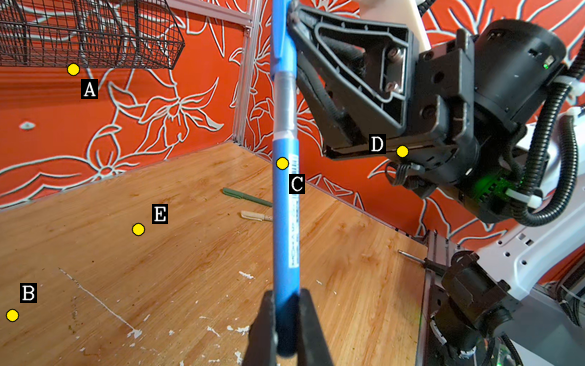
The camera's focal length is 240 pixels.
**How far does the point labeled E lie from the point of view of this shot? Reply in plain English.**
Maybe 47.6 cm.

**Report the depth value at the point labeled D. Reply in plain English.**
It's about 15.4 cm away.

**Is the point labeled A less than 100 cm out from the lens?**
Yep.

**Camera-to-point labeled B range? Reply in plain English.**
I'd estimate 32.1 cm.

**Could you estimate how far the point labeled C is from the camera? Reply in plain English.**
Estimated at 8.4 cm.

